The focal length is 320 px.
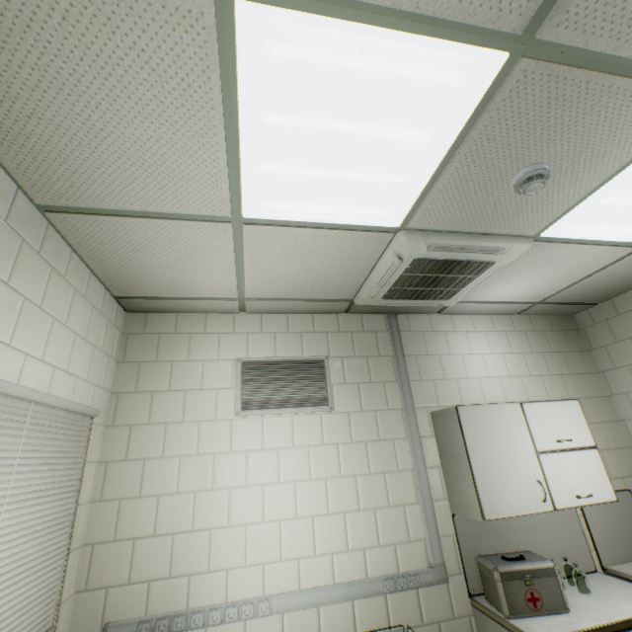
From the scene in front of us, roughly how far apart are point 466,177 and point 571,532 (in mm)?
3139

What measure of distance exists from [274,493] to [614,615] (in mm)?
2316

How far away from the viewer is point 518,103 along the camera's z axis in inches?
50.8

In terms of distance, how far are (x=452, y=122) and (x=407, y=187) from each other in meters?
0.36

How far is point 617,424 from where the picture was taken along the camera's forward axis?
3240mm

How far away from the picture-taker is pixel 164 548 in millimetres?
2174

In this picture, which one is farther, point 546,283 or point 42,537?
point 546,283

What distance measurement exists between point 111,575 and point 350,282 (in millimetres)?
2598

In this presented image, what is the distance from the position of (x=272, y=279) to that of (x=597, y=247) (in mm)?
2465

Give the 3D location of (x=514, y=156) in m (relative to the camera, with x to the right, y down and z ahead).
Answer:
(0.97, -0.78, 1.54)

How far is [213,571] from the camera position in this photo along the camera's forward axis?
7.13 ft

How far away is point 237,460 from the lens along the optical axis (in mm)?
2469

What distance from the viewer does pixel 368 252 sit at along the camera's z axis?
219 cm

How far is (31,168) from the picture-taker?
4.57 feet

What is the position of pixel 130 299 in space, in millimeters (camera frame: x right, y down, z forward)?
(-1496, -132, 2553)

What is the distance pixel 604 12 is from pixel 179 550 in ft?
11.2

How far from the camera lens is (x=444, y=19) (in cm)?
101

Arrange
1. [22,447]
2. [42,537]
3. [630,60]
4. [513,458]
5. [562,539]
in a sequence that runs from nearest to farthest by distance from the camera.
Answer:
[630,60] < [22,447] < [42,537] < [513,458] < [562,539]

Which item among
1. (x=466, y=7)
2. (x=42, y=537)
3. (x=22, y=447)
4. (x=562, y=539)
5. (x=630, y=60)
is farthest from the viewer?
(x=562, y=539)

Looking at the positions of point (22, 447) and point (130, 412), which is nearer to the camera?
point (22, 447)

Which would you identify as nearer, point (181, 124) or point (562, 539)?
point (181, 124)

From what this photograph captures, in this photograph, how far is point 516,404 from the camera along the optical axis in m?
2.65

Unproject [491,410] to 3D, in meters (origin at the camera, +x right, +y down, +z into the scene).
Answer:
(1.43, 0.77, 2.59)
